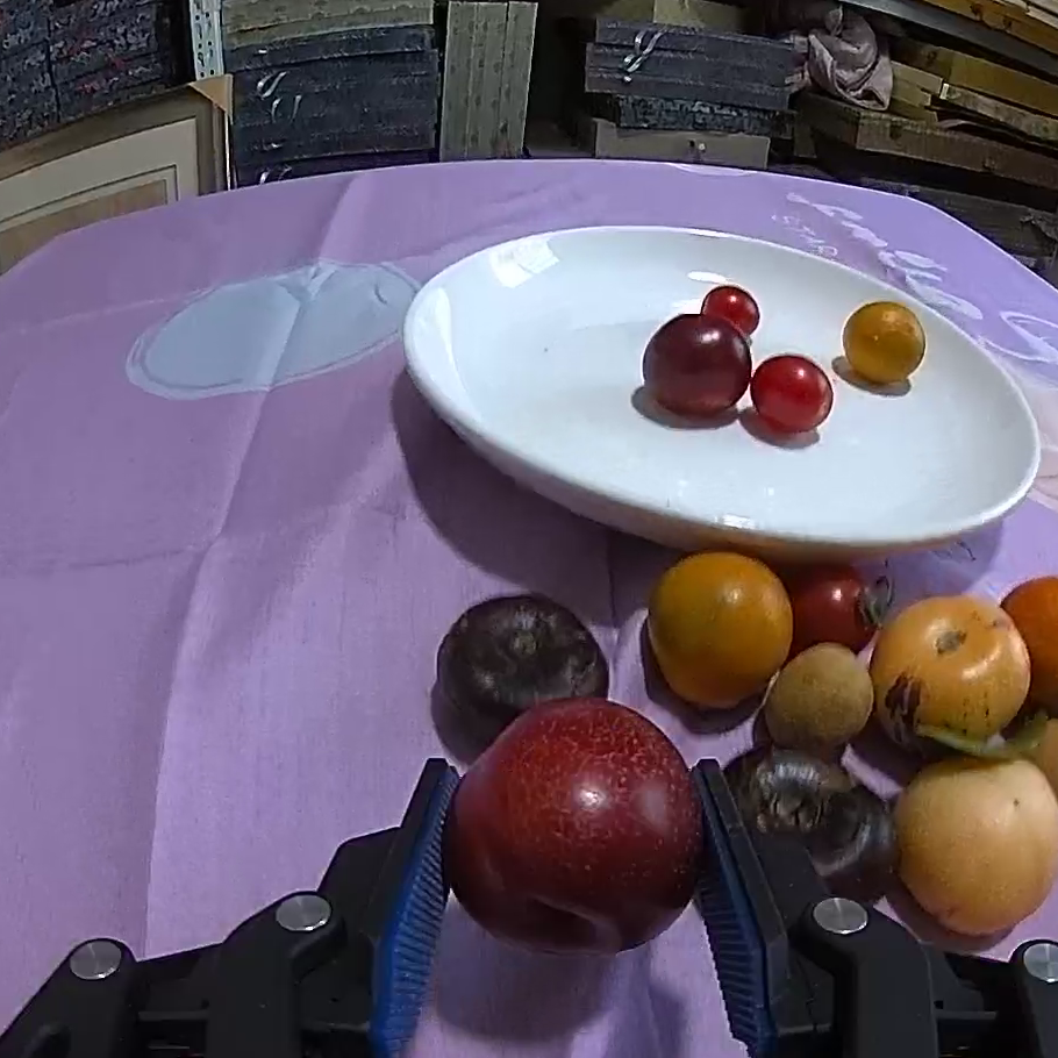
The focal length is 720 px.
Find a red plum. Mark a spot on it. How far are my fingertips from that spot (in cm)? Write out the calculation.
Where the fingertips would meet: at (573, 783), depth ≈ 13.1 cm
Red plum: at (578, 823), depth ≈ 9.3 cm
Ahead = object depth - fingertip depth = 9.3 - 13.1 = -3.8 cm
Right of the fingertips ≈ 0.1 cm
Down from the fingertips ≈ -0.4 cm
Straight-line distance = √(ahead² + right² + down²) = √((-3.8)² + 0.1² + (-0.4)²) = 3.8 cm
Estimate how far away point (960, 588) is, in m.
0.226
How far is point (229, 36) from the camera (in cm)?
87.3
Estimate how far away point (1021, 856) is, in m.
0.131
